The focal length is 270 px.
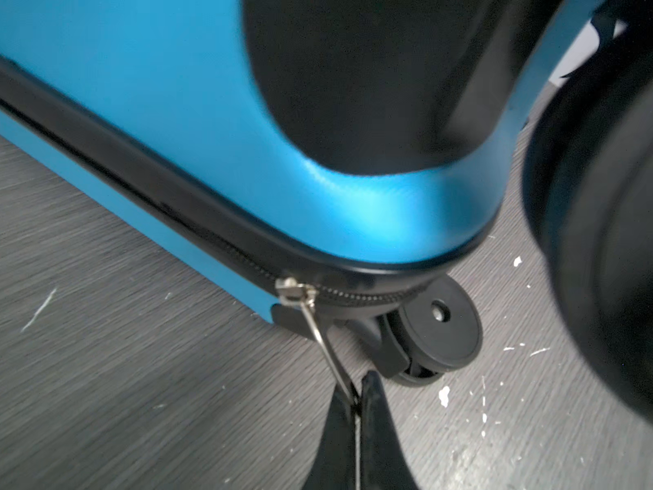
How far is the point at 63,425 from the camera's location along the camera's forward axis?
0.15 m

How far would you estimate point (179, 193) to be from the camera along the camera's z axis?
83 millimetres

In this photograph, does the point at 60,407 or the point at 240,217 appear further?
the point at 60,407

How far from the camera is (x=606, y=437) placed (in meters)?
0.18

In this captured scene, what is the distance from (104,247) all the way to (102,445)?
106 mm

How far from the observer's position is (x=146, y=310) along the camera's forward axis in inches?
6.98

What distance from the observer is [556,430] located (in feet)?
0.57

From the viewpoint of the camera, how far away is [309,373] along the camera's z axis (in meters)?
0.17

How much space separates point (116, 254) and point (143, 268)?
2.0 centimetres

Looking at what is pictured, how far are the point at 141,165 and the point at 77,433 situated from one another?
0.14m

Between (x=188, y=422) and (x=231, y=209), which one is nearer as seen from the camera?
(x=231, y=209)

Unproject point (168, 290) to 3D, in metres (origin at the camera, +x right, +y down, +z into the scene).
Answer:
(-0.098, 0.026, 0.184)

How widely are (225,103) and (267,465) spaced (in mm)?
161

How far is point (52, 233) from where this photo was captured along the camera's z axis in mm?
192

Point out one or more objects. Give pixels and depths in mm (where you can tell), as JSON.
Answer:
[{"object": "silver zipper slider", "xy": [296, 292]}, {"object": "black wheel", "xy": [441, 326], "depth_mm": 149}]

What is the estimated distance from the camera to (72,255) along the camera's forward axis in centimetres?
18.7

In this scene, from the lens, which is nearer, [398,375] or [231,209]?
[231,209]

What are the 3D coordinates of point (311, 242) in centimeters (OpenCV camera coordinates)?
(-0.4, -0.1, 7.5)
